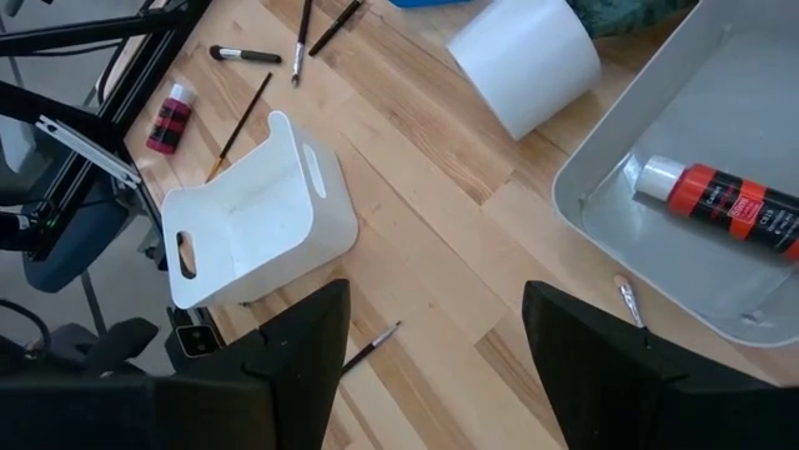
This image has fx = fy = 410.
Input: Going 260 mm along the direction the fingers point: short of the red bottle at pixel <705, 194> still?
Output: No.
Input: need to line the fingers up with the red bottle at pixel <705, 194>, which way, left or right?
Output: Right.
